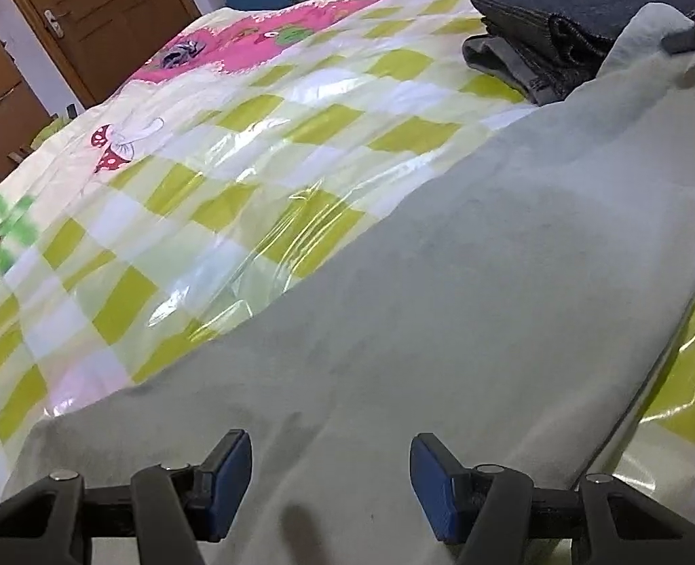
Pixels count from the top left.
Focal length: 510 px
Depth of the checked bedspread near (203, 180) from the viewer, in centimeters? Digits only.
44.3
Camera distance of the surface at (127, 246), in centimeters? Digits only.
41.8
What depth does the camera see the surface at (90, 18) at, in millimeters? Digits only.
2260
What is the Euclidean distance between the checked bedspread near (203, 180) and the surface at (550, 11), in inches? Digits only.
12.8
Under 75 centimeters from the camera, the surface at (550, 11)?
yep
